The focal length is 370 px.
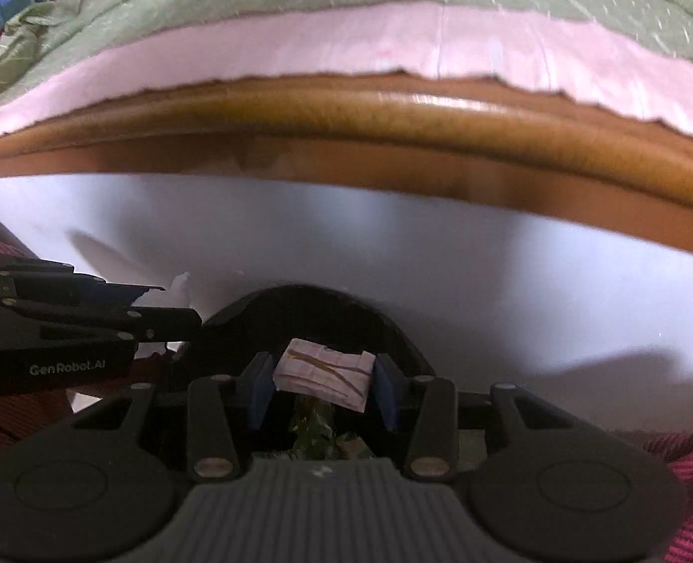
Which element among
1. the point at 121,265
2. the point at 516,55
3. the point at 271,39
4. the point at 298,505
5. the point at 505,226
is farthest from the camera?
the point at 121,265

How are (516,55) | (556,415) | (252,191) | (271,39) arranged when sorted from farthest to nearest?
(252,191) > (271,39) > (516,55) > (556,415)

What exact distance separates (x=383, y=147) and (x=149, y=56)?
15.2 cm

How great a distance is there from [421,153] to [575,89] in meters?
0.073

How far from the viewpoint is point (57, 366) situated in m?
0.111

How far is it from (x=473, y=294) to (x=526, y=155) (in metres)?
0.170

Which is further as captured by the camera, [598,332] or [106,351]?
[598,332]

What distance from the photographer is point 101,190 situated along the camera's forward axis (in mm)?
302

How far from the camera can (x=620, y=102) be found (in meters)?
0.098

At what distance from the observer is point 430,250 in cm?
25.2

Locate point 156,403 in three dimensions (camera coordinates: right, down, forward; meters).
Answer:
(-0.046, 0.031, 0.079)

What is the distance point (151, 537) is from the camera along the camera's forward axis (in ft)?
0.124

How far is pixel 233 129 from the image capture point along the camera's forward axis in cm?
15.3

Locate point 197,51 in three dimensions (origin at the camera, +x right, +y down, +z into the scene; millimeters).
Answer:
(-76, -120, 154)

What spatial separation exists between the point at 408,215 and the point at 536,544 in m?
0.206

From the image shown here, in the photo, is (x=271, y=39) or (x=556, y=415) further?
(x=271, y=39)

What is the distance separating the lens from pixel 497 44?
0.120 m

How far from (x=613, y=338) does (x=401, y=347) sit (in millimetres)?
206

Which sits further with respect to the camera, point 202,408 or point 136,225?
point 136,225

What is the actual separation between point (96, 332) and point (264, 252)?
0.626 ft

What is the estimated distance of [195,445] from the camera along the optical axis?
0.061 meters

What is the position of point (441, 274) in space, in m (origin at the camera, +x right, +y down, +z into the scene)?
(0.071, -0.005, 0.271)

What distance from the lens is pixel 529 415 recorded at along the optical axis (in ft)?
0.249
